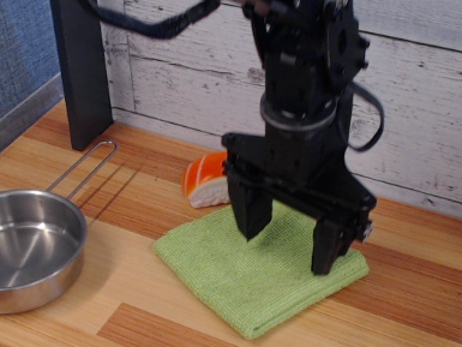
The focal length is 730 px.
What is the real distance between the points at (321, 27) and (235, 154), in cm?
11.9
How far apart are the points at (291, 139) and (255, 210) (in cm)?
8.1
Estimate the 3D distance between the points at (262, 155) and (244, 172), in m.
0.018
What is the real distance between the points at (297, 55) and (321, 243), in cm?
11.5
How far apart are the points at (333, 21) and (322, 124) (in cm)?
6.1
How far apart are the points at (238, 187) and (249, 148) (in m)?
0.026
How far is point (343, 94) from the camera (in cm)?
39.3
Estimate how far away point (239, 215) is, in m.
0.464
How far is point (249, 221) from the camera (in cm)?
46.4
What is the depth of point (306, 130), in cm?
37.6
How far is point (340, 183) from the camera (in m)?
0.409
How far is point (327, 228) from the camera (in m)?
0.413
